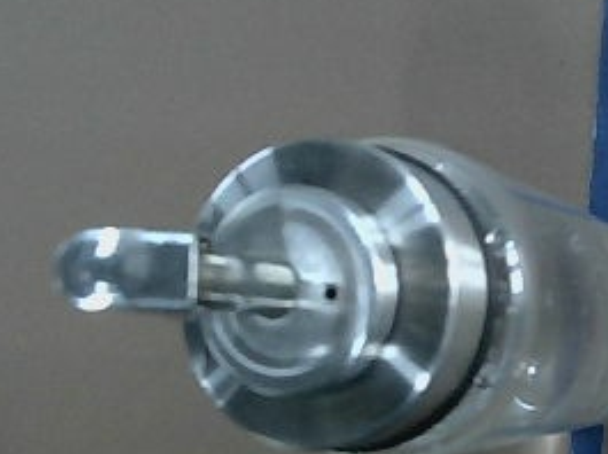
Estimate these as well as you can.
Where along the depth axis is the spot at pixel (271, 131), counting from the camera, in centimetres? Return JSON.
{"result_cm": 36.4}
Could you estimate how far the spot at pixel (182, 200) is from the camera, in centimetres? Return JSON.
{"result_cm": 37.8}
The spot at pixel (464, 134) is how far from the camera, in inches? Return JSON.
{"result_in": 13.0}
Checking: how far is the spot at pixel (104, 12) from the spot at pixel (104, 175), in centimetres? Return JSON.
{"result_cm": 6.1}
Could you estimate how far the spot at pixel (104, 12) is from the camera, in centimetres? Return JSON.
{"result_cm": 40.4}
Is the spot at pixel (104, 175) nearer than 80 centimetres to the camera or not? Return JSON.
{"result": true}
